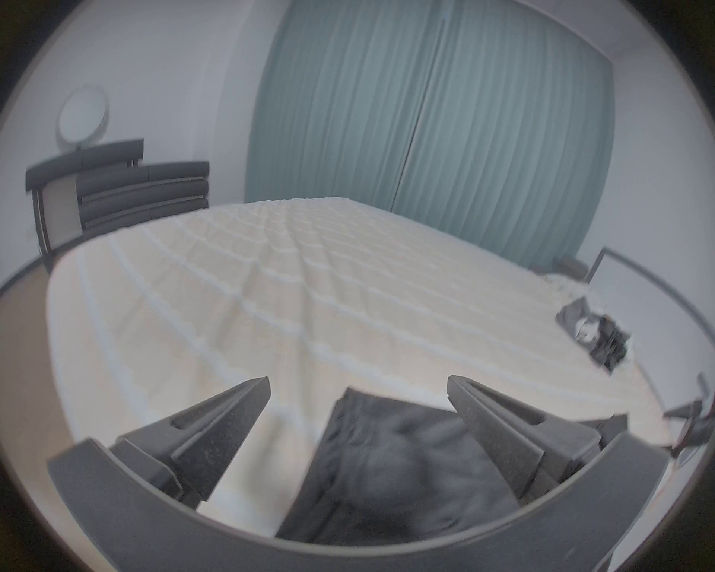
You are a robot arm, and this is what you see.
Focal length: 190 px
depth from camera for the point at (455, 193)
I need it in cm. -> 130.7
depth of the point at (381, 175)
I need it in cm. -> 142.8
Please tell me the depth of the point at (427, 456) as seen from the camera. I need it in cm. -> 10.9
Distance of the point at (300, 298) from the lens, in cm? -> 24.6
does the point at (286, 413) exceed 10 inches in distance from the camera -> no
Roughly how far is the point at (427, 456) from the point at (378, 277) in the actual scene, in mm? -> 291
